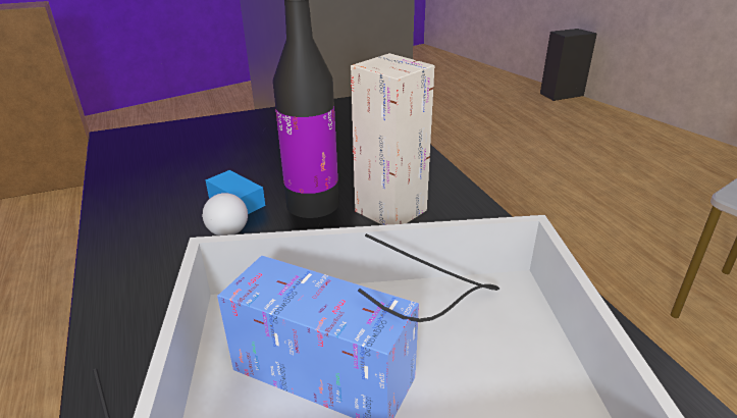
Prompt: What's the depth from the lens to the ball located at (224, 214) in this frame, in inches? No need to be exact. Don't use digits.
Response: Twenty-seven inches.

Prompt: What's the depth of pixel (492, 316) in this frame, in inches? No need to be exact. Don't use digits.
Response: Twenty-three inches.

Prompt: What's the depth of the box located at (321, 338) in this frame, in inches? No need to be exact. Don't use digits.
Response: Seventeen inches.

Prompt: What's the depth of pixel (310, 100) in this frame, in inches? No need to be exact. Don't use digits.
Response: Twenty-six inches.

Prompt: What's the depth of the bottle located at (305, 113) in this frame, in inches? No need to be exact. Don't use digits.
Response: Twenty-seven inches.

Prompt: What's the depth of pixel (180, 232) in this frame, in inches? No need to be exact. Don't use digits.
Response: Twenty-nine inches.

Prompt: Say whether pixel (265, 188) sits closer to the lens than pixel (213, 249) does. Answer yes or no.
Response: No.

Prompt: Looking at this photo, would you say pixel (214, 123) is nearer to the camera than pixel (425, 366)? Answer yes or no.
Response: No.

